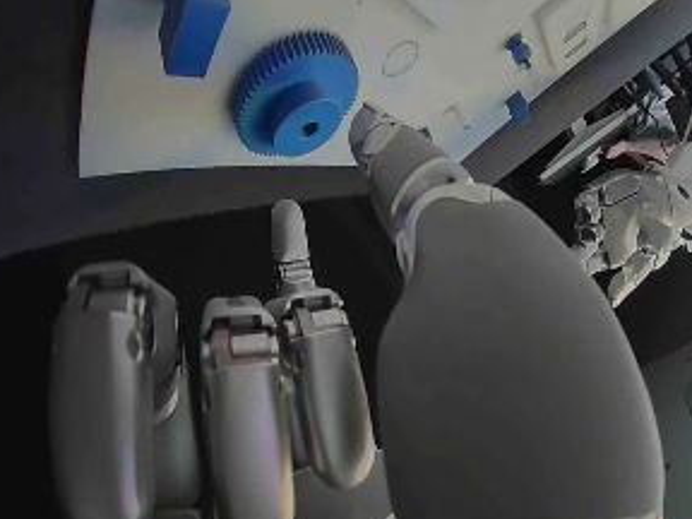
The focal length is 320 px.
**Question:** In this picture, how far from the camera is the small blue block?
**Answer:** From where the picture was taken, the small blue block is about 6.1 centimeters away.

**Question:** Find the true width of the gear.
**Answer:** Measured across, the gear comes to 5.6 centimeters.

